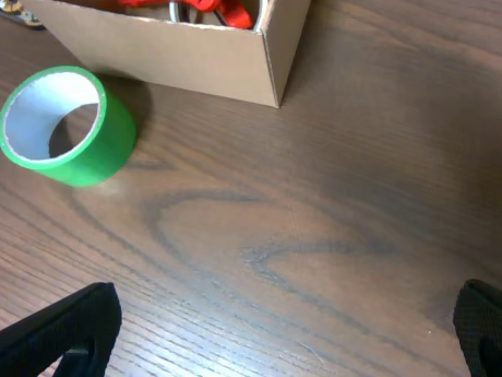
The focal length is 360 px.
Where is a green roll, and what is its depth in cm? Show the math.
Position in the image: (63, 87)
Edges: (20, 85), (109, 175)
Size in pixels = √((109 − 20)² + (175 − 85)²) = 127 px
Real size ≈ 9.9 cm
Distance = focal length × real size ÷ size in pixels = 360 × 9.9 ÷ 127 = 28.1 cm
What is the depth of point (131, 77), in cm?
33.1
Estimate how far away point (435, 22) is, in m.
0.330
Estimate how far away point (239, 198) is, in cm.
29.2
